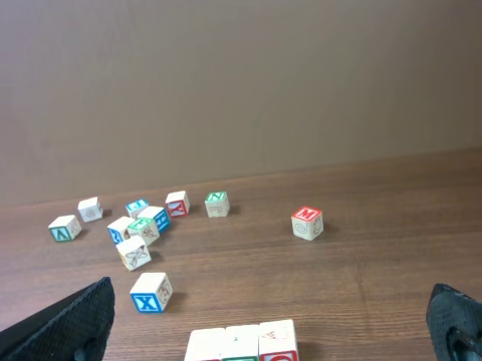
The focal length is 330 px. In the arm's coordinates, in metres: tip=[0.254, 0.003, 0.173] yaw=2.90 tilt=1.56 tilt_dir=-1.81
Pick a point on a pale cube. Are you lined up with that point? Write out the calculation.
Pale cube: pixel (152, 291)
Spot straight below the gripper: below the picture
Error right in the picture ≈ -0.148 m
Error up in the picture ≈ 0.184 m
Picture right, in the arm's axes = (cos(yaw), sin(yaw)) = (cos(2.90), sin(2.90)) = (-0.971, 0.239)
Picture up, in the arm's axes = (-sin(yaw), cos(yaw)) = (-0.239, -0.971)
Move = error right × picture right + error up × picture up = -0.148 × (-0.971, 0.239) + 0.184 × (-0.239, -0.971) = (0.100, -0.214) m
Target = tip + move = (0.254, 0.003) + (0.100, -0.214) = (0.354, -0.211) m
Distance to move = √(0.100² + (-0.214)²) = 0.236 m
Lined up (within 0.02 m)? 0.236 ≥ 0.02, so no
